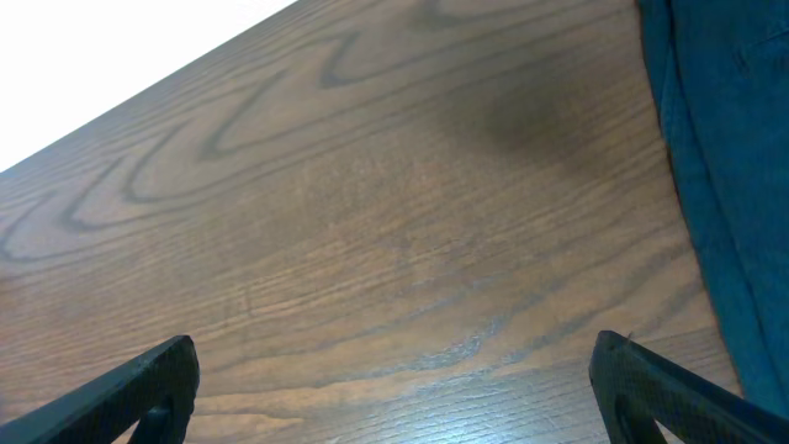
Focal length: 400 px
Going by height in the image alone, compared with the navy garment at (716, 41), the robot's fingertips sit lower.
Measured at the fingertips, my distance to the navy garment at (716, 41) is 27.3 cm.
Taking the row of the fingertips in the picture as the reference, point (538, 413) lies below it.
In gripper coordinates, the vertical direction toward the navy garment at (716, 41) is up.
